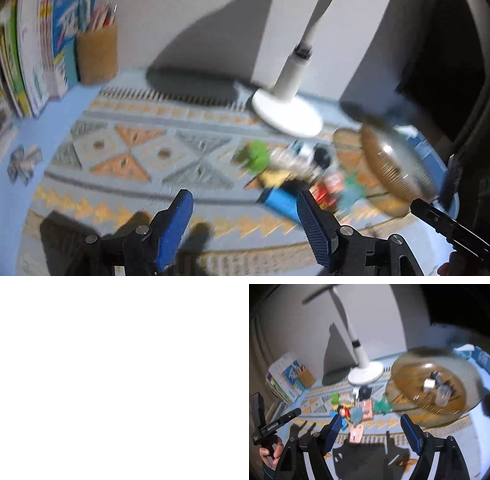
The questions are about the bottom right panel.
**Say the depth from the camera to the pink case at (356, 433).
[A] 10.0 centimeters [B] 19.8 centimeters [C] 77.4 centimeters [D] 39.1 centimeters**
B

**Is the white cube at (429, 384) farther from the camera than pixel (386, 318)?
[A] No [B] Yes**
A

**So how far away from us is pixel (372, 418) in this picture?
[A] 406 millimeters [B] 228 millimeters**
B

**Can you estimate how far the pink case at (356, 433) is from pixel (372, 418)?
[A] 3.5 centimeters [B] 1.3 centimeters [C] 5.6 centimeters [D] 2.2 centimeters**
C

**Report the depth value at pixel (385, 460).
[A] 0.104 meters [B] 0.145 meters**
B

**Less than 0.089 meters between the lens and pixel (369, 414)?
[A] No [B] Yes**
A

